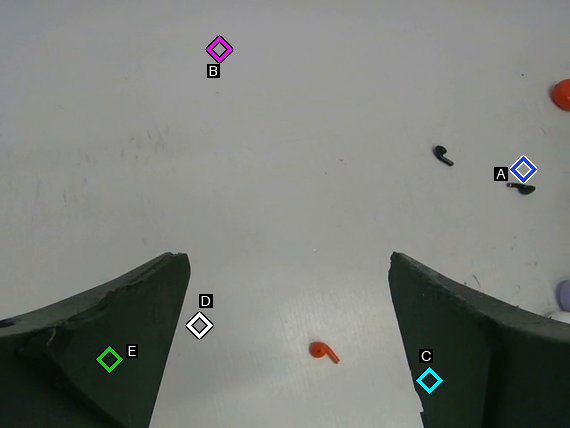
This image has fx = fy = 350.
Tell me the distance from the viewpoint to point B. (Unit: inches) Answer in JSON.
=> {"value_in": 17.8}
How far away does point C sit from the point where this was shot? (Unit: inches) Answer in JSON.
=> {"value_in": 4.1}
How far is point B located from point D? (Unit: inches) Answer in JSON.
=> {"value_in": 13.5}
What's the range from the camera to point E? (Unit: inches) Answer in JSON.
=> {"value_in": 3.5}
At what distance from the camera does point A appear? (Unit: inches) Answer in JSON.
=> {"value_in": 18.7}
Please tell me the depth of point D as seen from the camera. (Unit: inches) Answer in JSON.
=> {"value_in": 13.8}
